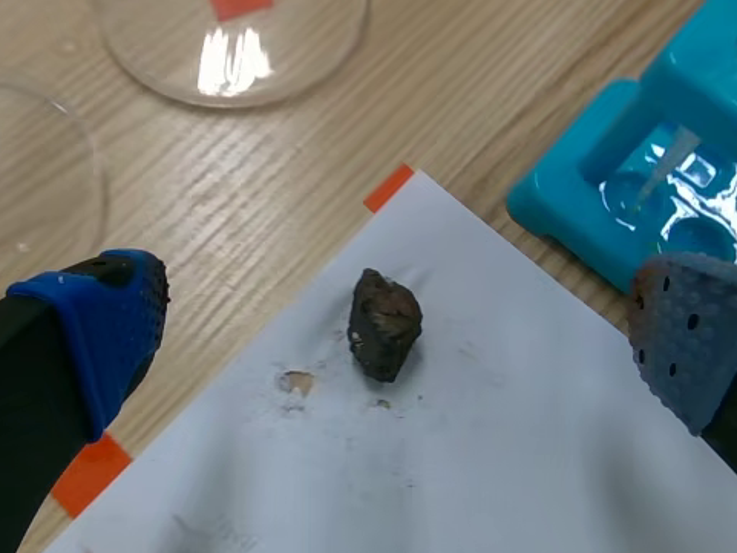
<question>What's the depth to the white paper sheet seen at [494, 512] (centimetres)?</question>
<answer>15.6</answer>
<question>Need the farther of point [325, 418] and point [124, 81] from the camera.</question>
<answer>point [124, 81]</answer>
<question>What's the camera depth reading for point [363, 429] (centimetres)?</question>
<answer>16.0</answer>
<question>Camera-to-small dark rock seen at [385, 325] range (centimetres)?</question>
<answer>14.9</answer>
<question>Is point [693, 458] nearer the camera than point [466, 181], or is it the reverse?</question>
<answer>point [693, 458]</answer>
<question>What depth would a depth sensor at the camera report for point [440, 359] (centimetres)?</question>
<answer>16.8</answer>
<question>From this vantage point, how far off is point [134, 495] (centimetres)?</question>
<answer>15.1</answer>
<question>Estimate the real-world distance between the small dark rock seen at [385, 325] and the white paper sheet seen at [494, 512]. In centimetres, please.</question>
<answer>5.7</answer>
